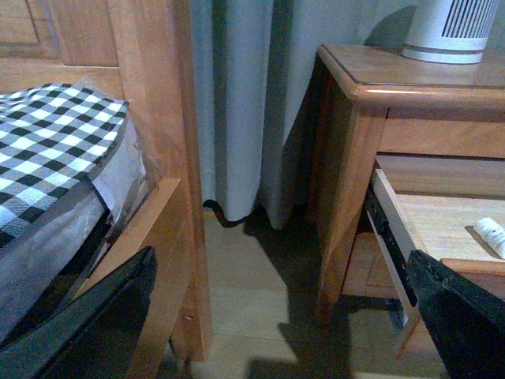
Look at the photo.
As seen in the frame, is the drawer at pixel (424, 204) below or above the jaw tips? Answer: The drawer at pixel (424, 204) appears above the jaw tips in the frame.
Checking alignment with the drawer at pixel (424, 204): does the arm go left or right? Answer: Hmm, right.
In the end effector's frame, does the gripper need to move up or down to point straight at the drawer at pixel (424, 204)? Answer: The gripper should go down.
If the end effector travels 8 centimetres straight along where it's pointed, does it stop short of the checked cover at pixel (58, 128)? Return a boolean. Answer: True
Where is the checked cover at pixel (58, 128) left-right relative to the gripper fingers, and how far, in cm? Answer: Probably 17.1 centimetres left.
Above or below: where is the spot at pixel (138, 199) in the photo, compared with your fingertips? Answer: In the photo, the spot at pixel (138, 199) is above the fingertips.
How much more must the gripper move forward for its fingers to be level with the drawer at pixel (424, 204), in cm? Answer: 28.2 centimetres from the fingertips.
